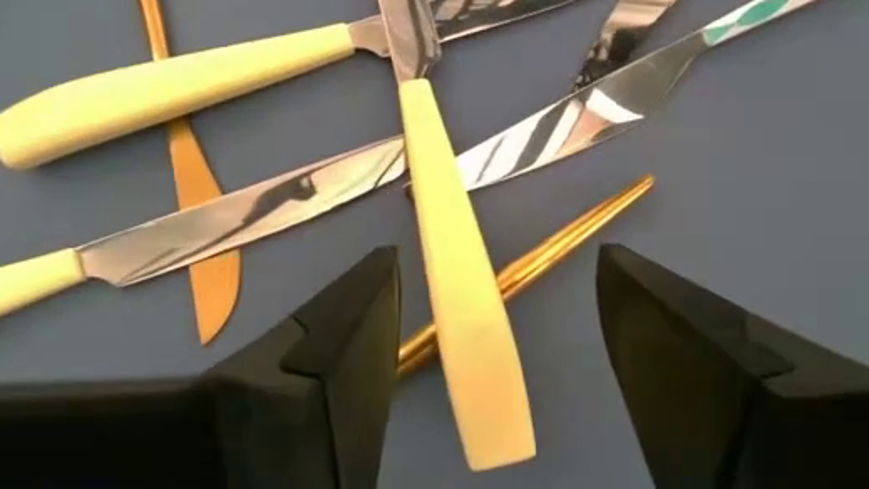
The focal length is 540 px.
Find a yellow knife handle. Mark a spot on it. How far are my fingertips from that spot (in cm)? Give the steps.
Where the fingertips would meet: at (491, 281), depth ≈ 10.9 cm
Yellow knife handle: at (478, 344), depth ≈ 13.7 cm
Forward = object depth - fingertip depth = 13.7 - 10.9 = 2.8 cm
Right of the fingertips ≈ -0.1 cm
Down from the fingertips ≈ 2.1 cm
Total distance = √(forward² + right² + down²) = √(2.8² + (-0.1)² + 2.1²) = 3.5 cm
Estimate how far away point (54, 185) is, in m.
0.17
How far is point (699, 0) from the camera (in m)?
0.18
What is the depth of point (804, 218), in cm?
16.4
